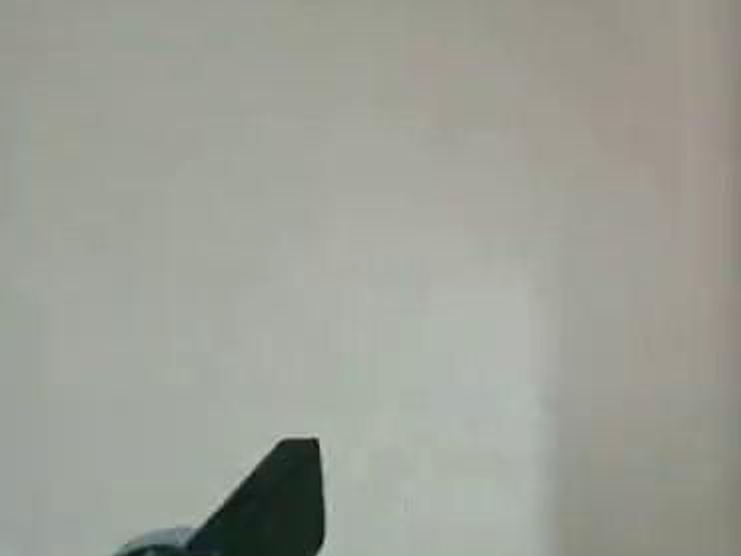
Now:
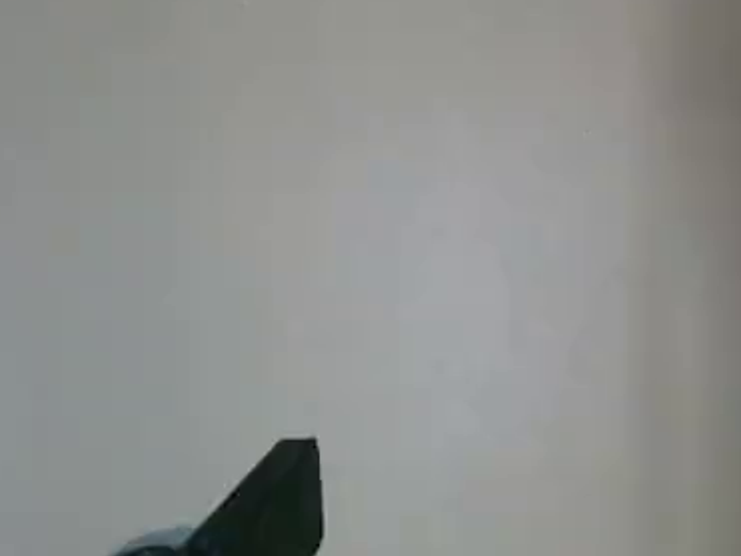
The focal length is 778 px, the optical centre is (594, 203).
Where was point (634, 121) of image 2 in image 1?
[433, 235]
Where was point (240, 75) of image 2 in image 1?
[55, 190]
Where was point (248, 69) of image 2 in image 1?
[63, 184]
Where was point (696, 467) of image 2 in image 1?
out of view
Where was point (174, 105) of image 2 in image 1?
out of view
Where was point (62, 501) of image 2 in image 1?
out of view
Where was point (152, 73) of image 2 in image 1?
out of view
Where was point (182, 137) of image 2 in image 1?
out of view
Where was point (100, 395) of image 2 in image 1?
out of view
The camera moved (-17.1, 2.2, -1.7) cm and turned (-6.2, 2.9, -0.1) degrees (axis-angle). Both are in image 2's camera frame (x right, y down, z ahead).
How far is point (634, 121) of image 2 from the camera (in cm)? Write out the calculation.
In image 1: (433, 235)
Lens distortion: small
With the camera's turn undone = (433, 235) rotated by (6.2, -2.9, 0.1) degrees = (391, 150)
Shift in x = 391 - 634 = -243 px
Pixels from centre = 391 - 594 = -203 px
Depth = (focal length * move right - pixels from centre * move ahead) / shift = (778 * (-17.1) - (-203) * (-1.7)) / (-243) = (-13303.8 - 345.1) / (-243) = -13648.9 / (-243) = 56.2 cm
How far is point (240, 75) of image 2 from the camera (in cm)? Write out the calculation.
In image 1: (55, 190)
Lens distortion: small
With the camera's turn undone = (55, 190) rotated by (6.2, -2.9, 0.1) degrees = (-10, 102)
Shift in x = -10 - 240 = -250 px
Pixels from centre = -10 - 594 = -604 px
Depth = (focal length * move right - pixels from centre * move ahead) / shift = (778 * (-17.1) - (-604) * (-1.7)) / (-250) = (-13303.8 - 1026.8) / (-250) = -14330.6 / (-250) = 57.3 cm
